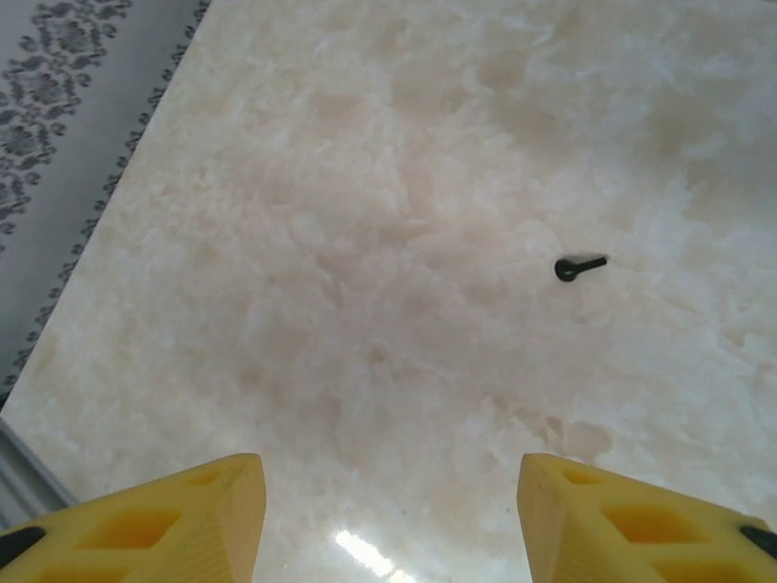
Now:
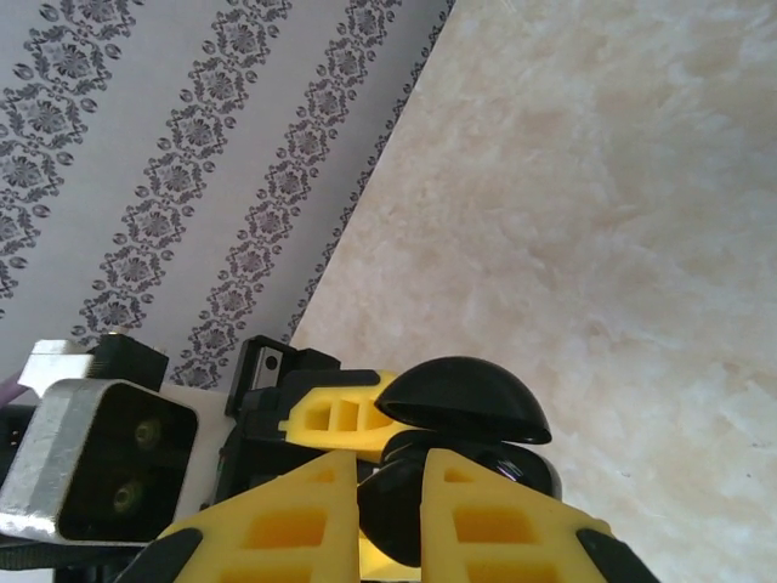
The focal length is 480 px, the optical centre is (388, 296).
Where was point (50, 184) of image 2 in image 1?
out of view
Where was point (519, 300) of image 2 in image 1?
[303, 316]
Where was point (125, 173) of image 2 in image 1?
out of view
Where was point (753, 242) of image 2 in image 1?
[526, 274]
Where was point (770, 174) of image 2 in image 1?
[544, 205]
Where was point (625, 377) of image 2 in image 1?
[406, 409]
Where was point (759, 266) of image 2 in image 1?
[529, 300]
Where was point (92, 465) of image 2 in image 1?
out of view
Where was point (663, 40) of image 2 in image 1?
[459, 38]
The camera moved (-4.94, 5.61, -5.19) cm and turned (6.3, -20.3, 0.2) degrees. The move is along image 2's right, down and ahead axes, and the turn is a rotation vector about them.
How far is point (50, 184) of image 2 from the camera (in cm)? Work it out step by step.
Match in image 1: out of view, so can't triangulate
Estimated depth ~ 48.9 cm
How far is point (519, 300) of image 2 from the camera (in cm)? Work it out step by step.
Match in image 1: (303, 316)
Lens distortion: small
With the camera's turn undone = (303, 316) rotated by (-6.3, 20.3, -0.2) degrees = (475, 370)
Shift in y = 370 - 300 = 70 px
Pixels from centre = 370 - 296 = 74 px
Depth = (focal length * move down - pixels from centre * move ahead) / shift = (480 * 5.61 - 74 * (-5.19)) / 70 = (2692.8 - (-384.06)) / 70 = 3076.86 / 70 = 44.0 cm
